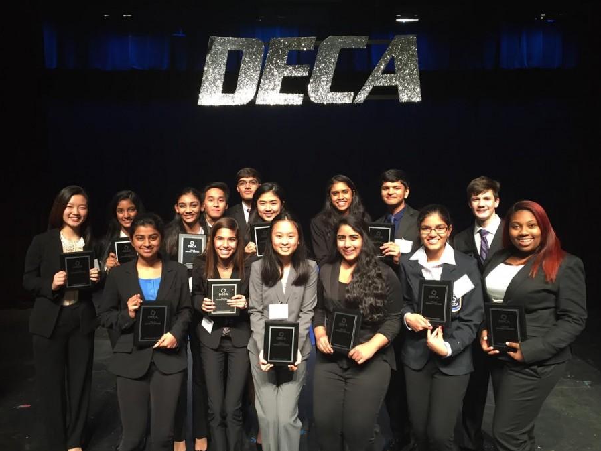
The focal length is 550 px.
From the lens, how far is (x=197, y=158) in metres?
7.39

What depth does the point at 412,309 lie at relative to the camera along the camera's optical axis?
3.17 m

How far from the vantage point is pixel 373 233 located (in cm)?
361

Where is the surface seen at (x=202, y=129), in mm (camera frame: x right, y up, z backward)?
(-1307, 1289, -7296)

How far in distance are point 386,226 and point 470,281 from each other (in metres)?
0.72

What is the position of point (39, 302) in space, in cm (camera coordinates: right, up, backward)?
(-166, -49, -347)

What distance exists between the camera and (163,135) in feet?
23.9

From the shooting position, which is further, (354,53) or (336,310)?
(354,53)

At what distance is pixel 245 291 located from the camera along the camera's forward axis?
11.0 feet

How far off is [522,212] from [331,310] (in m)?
1.18

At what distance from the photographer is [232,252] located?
3.37 meters

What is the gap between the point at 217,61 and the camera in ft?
20.8

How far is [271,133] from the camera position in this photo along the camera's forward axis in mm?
7355

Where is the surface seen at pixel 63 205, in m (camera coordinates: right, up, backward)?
(-1.52, 0.13, -3.51)

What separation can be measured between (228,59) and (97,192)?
2575 millimetres

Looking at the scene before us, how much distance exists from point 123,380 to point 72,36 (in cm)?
503

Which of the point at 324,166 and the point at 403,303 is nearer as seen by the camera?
the point at 403,303

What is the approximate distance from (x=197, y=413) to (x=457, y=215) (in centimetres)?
507

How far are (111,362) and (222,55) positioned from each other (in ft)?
13.9

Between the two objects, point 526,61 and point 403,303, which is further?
point 526,61

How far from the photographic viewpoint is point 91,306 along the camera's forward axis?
3601 mm
